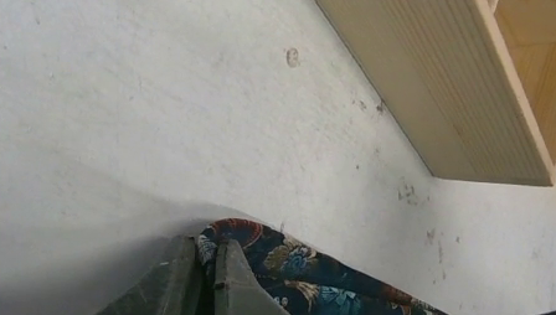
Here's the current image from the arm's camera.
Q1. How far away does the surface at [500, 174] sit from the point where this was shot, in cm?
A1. About 24.8 centimeters

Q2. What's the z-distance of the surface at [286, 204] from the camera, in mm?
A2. About 191 millimeters

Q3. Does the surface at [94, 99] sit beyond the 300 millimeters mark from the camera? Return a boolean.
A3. False

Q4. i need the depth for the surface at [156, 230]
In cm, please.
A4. About 14.9 centimeters

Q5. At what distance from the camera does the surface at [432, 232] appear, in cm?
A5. About 28.0 centimeters

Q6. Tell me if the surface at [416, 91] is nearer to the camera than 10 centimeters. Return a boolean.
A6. False

